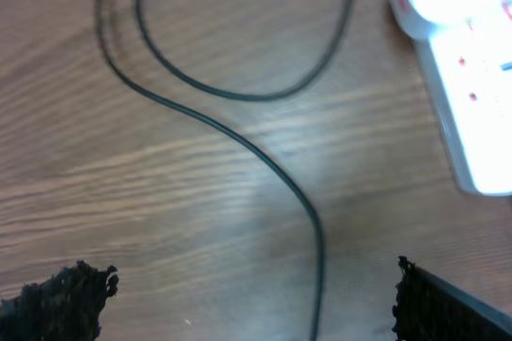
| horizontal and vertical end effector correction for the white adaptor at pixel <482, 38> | 5.3 inches to the right; 2.6 inches up |
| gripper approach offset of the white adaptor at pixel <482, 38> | 4.9 inches |
